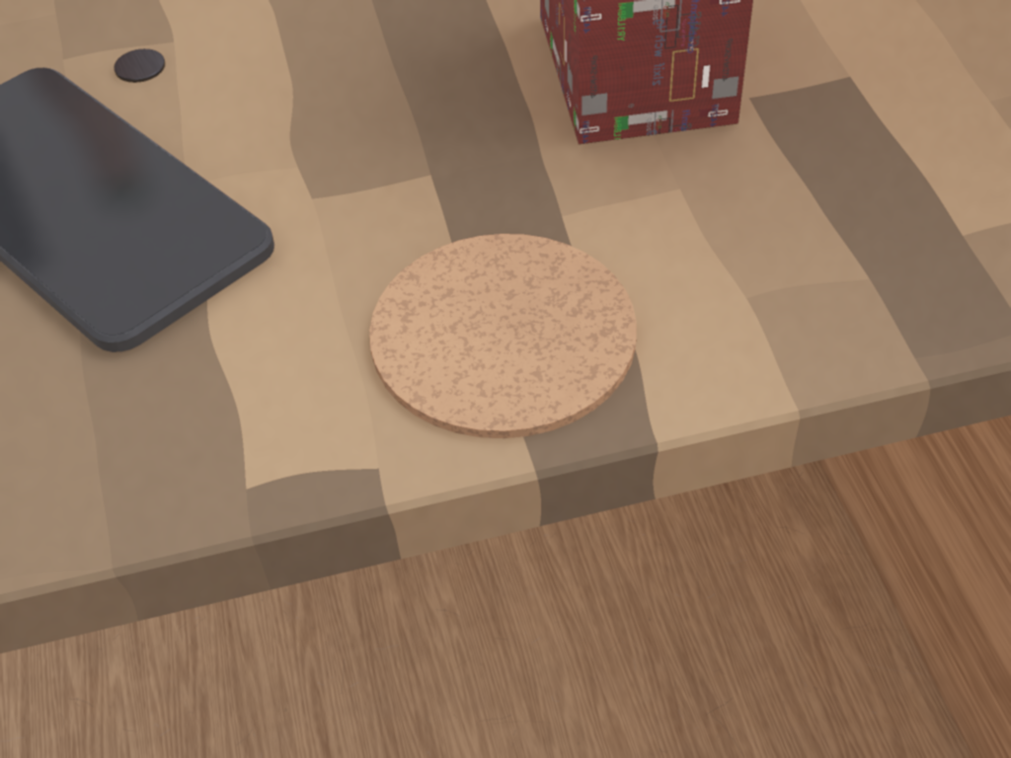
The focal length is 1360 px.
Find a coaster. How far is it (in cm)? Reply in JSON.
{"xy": [503, 336], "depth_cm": 45.8}
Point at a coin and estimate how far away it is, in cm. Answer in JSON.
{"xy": [139, 65], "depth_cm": 56.7}
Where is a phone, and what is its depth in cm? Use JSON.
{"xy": [111, 216], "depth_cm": 49.8}
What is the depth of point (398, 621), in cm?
127.4
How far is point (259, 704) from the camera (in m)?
1.224
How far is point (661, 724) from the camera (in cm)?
119.7
